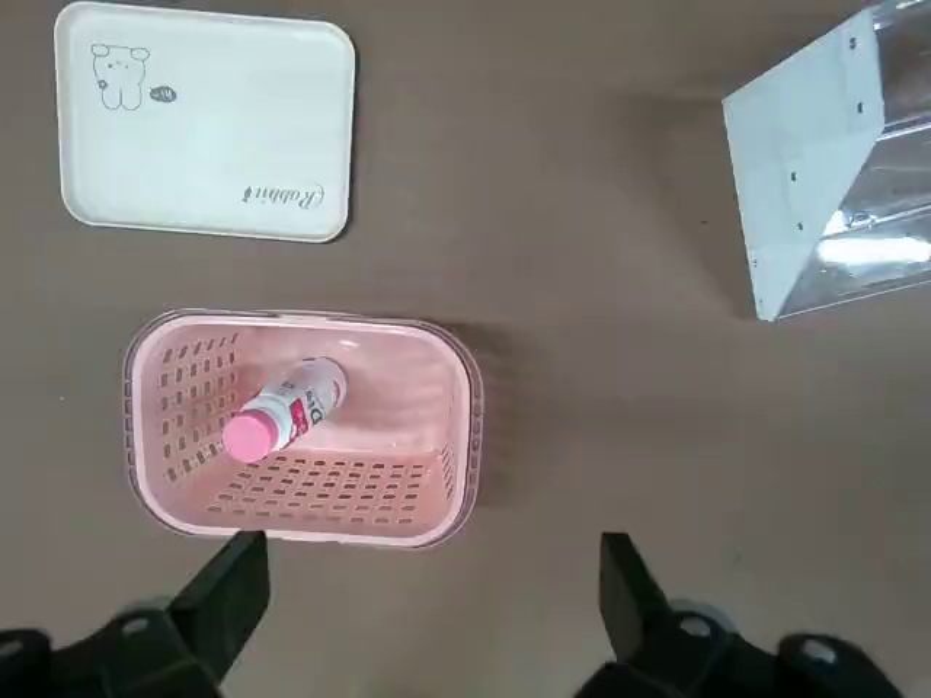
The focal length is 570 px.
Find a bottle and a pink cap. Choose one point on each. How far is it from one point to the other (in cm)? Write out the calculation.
Bottle: pixel (296, 403), depth ≈ 48.5 cm
Pink cap: pixel (250, 435), depth ≈ 43.5 cm
Difference across the image ≈ 2.9 cm
Depth difference = 48.5 - 43.5 = 5.0 cm
Distance = √(difference across the image² + depth difference²) = √(2.9² + 5.0²) = 5.8 cm
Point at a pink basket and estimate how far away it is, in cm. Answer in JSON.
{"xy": [383, 473], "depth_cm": 61.2}
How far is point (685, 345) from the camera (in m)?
0.63
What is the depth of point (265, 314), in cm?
46.3
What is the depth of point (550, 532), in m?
0.67
